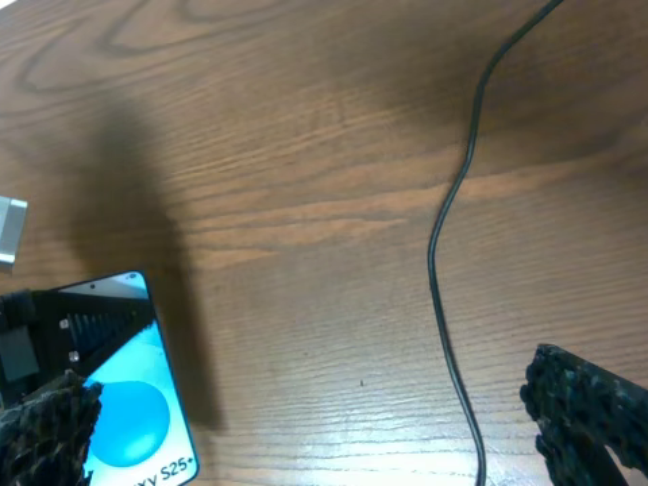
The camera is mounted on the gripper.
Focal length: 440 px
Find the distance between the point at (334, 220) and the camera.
The point at (334, 220) lies at roughly 13.5 in from the camera.
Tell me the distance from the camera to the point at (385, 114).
The point at (385, 114) is at a depth of 13.4 in.
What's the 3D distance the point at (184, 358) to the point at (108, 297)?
The point at (184, 358) and the point at (108, 297) are 3.9 in apart.
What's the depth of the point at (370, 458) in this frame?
Along the camera's viewing axis, the point at (370, 458) is 12.4 in out.
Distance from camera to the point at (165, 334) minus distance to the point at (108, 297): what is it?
How much farther the point at (165, 334) is than the point at (108, 297) from the camera: 3.2 in.
